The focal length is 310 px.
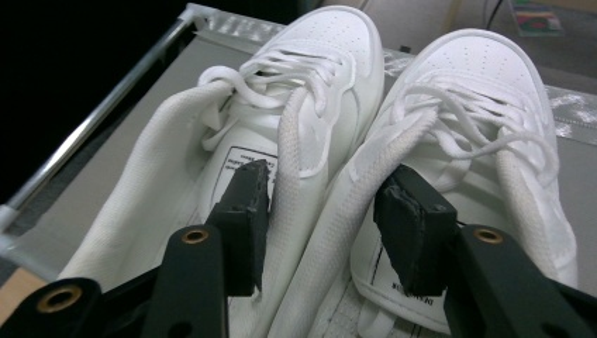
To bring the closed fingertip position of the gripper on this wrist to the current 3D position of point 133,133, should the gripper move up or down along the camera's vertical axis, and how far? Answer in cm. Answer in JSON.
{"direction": "up", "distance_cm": 3.6}

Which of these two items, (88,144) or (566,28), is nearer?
(88,144)

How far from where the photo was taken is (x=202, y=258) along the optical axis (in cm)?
6.2

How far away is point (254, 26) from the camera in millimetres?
298

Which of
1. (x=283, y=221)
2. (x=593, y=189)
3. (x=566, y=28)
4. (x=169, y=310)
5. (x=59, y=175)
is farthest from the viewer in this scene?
(x=566, y=28)

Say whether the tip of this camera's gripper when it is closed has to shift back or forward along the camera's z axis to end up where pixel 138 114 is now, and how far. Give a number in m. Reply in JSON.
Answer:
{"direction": "forward", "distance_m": 0.150}

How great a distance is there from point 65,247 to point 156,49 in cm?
19.2

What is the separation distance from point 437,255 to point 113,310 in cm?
7.2

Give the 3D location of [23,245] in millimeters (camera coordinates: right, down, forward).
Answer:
(-185, 52, 204)

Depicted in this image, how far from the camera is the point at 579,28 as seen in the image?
1112mm

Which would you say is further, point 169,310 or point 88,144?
point 88,144

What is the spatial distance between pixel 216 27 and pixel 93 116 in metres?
0.142

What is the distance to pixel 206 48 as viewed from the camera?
29.7 centimetres

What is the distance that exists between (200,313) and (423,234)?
0.051m

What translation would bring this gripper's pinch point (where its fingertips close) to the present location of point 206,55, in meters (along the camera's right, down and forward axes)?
(-0.097, -0.115, 0.180)

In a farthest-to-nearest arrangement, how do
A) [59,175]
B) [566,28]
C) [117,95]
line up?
[566,28] > [117,95] > [59,175]

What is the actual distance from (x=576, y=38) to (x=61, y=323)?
154.9 centimetres

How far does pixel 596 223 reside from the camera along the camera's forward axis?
200mm

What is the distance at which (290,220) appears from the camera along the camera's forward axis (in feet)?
0.314

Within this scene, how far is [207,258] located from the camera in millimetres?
62

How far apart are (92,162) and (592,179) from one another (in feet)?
1.214

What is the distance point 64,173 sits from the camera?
0.242m

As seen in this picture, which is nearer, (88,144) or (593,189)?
(593,189)

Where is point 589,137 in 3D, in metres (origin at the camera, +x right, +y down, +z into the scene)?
(0.215, -0.023, 0.224)

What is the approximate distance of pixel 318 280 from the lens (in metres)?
0.093

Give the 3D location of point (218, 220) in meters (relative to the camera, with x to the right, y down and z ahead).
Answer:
(-0.019, 0.012, 0.072)

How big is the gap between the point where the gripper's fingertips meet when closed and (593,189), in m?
0.219
